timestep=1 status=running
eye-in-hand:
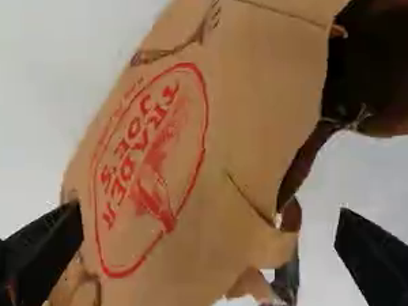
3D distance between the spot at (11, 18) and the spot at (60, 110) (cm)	11.5
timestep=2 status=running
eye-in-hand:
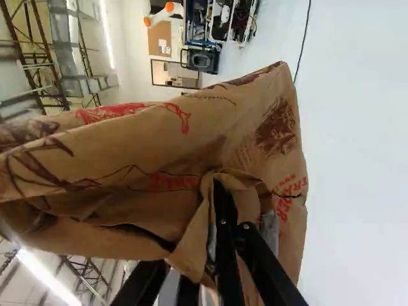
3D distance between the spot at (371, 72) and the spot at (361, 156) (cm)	41.3
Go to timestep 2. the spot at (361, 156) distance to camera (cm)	76.1
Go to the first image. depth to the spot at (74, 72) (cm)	38.9
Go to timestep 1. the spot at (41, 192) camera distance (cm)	44.6
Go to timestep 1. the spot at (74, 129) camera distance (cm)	41.5
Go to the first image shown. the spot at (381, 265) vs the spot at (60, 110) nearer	spot at (381, 265)
